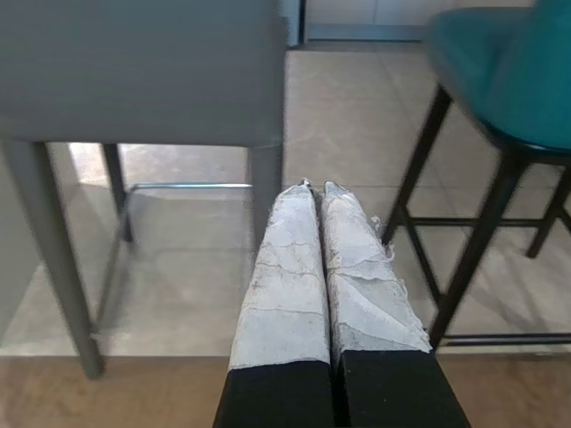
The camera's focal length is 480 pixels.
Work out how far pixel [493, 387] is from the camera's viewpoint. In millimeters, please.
Approximately 948 mm.
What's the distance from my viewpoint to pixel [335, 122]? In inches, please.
Approximately 69.2 in.
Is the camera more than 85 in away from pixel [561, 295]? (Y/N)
N.
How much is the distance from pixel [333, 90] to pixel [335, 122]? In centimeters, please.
Approximately 27.9 cm.
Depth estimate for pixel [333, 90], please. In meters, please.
Approximately 1.975 m.
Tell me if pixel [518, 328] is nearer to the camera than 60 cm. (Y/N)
N.
